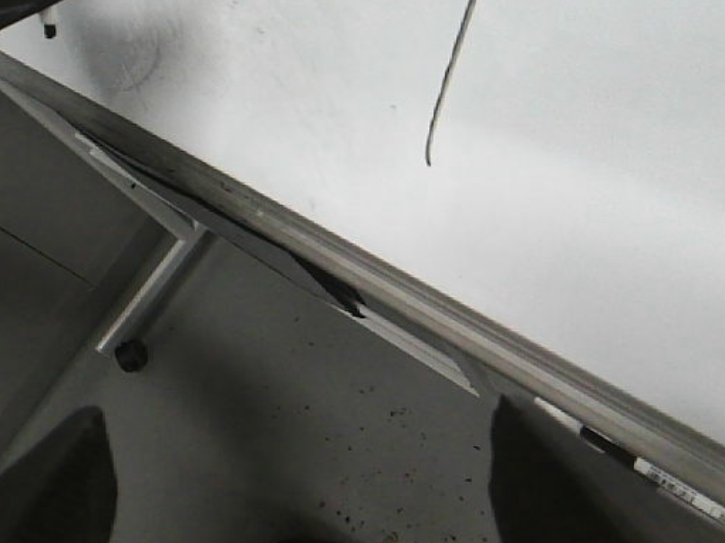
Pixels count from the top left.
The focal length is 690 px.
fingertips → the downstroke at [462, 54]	17cm
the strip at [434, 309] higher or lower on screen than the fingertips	higher
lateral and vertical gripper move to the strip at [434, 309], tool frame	right by 6cm, down by 5cm
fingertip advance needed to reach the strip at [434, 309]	17cm
